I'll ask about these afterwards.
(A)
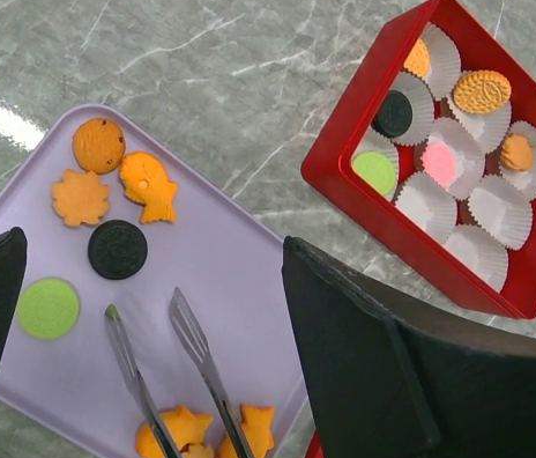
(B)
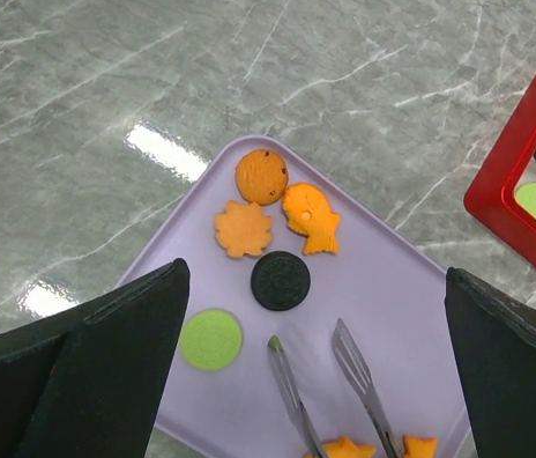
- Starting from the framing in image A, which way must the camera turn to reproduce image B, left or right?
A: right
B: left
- B: left
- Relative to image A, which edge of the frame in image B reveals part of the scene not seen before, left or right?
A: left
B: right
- A: left
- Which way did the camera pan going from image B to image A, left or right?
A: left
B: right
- B: right
